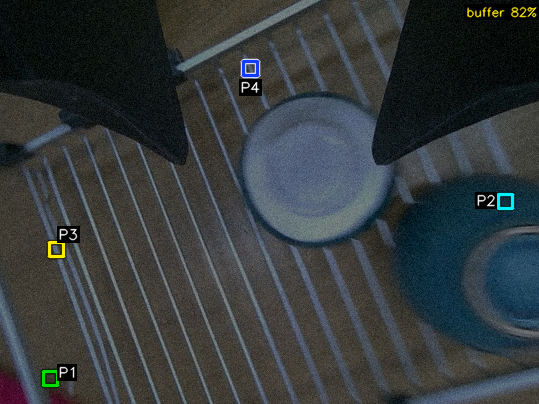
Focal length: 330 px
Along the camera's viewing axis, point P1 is 368 millimeters out.
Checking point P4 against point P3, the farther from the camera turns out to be point P3.
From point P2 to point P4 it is 236 millimeters.
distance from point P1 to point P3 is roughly 147 millimeters
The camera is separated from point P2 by 188 millimeters.
